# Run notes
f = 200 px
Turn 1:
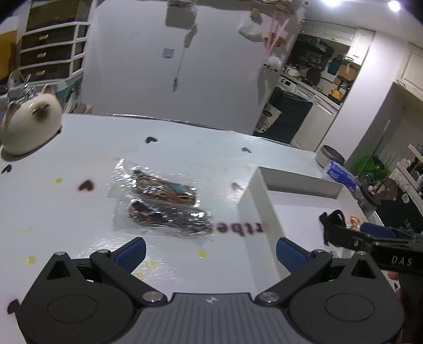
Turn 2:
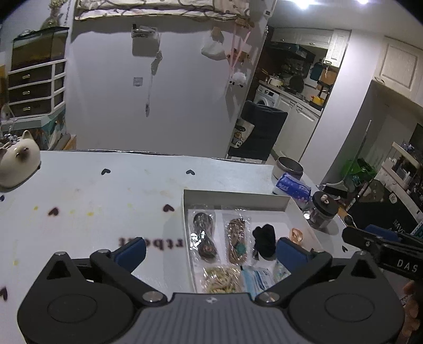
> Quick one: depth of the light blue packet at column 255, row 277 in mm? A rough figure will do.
340mm
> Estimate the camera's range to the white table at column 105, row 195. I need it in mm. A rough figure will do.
447mm
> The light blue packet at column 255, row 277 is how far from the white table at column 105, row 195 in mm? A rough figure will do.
394mm
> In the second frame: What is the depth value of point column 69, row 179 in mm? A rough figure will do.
448mm
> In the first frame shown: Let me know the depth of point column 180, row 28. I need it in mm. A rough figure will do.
747mm
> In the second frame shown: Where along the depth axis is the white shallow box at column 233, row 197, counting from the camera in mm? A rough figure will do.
507mm
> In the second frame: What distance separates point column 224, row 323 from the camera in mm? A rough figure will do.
48mm
